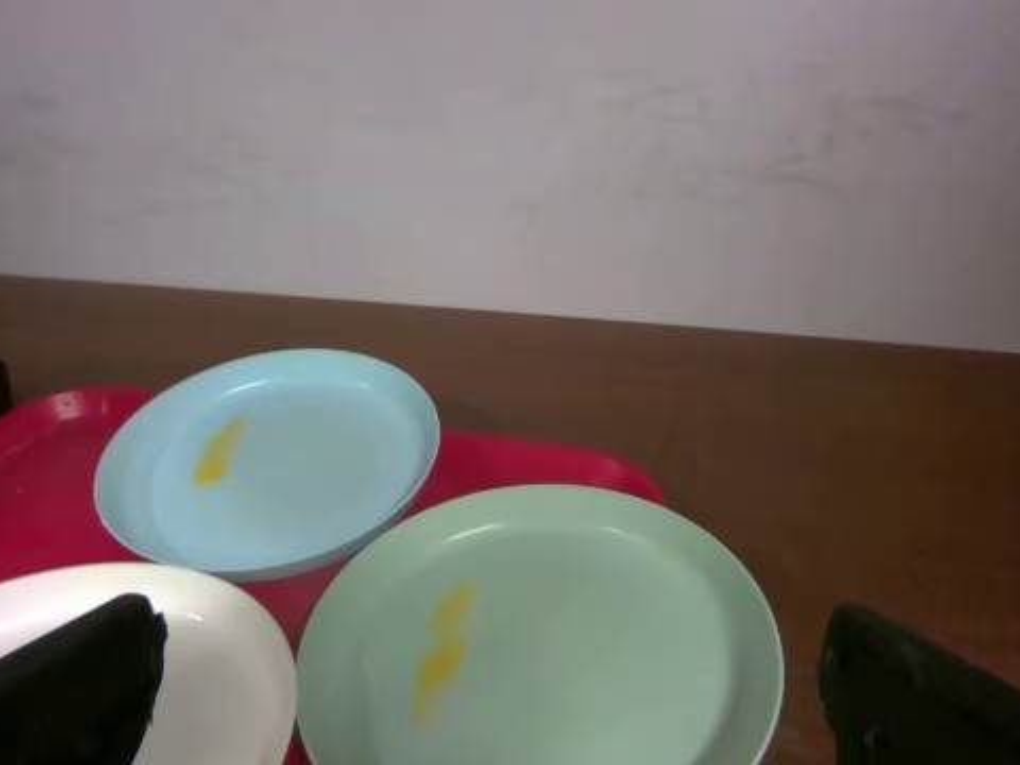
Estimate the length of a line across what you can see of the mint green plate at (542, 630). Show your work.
Actual size ≈ 18.6 cm
Edges: (307, 625), (774, 625)
Size in pixels = 774 − 307 = 467 px
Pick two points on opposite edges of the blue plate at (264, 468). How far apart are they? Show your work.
Actual size ≈ 18.4 cm
Edges: (102, 521), (435, 411)
Size in pixels = √((435 − 102)² + (521 − 411)²) = 351 px
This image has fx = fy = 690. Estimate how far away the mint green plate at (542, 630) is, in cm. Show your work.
Depth = focal length × actual size / size in pixels = 690 × 18.6 / 467 = 27.5 cm
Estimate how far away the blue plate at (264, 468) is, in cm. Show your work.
Depth = focal length × actual size / size in pixels = 690 × 18.4 / 351 = 36.2 cm
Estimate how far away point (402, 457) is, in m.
0.402
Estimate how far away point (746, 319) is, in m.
0.608
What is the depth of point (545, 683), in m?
0.275
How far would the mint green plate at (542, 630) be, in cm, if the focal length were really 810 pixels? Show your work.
Depth = focal length × actual size / size in pixels = 810 × 18.6 / 467 = 32.3 cm
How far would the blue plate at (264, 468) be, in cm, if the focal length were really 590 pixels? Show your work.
Depth = focal length × actual size / size in pixels = 590 × 18.4 / 351 = 30.9 cm
